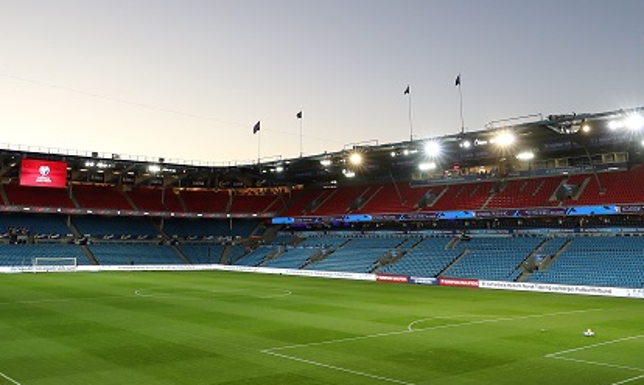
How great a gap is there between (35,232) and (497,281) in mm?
52790

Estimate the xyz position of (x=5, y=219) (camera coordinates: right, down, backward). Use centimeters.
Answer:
(-3807, 316, -7564)

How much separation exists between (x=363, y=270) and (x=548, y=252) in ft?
57.8

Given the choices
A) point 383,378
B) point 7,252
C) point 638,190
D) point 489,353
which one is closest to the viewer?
point 383,378

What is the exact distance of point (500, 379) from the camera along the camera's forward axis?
22488 millimetres

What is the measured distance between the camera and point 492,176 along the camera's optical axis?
71.0 m

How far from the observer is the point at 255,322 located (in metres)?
35.0

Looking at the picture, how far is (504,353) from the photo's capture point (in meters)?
27.0

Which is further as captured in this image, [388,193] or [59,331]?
[388,193]

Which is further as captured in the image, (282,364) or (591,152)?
(591,152)

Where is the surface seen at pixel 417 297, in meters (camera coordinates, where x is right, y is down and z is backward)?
(6.58, 7.20, -47.92)

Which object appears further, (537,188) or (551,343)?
(537,188)

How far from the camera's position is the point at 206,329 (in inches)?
1253

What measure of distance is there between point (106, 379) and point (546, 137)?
52557mm

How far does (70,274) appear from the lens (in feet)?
211

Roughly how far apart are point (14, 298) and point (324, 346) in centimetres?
2433

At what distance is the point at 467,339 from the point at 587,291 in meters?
23.0

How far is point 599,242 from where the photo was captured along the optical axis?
2195 inches

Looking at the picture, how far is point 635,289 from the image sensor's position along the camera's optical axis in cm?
4721

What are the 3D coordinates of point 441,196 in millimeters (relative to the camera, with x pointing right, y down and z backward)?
(12910, 104, -73650)

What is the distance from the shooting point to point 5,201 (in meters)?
75.8

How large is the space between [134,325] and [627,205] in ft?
136

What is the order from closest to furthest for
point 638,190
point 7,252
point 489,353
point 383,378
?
point 383,378
point 489,353
point 638,190
point 7,252
